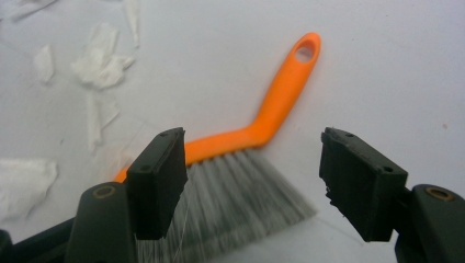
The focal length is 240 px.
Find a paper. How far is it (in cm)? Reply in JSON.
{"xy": [27, 174], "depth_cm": 18.2}
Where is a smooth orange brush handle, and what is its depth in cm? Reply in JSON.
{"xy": [253, 135], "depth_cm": 17.3}
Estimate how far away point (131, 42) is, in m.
0.22
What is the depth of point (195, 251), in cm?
15.4
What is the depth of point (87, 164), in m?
0.18
